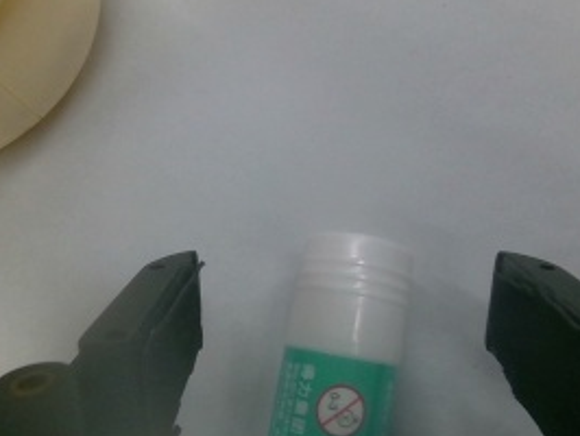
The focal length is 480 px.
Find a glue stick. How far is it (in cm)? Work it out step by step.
Location: (343, 354)
Endpoints: (282, 370), (392, 387)
Size in the image = √((392 − 282)² + (387 − 370)²) = 111 px
Physical size ≈ 2.3 cm
Depth = focal length × physical size / size in the image = 480 × 2.3 / 111 = 9.9 cm
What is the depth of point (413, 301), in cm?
12.2
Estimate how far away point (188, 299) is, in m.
0.085
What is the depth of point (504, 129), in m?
0.130
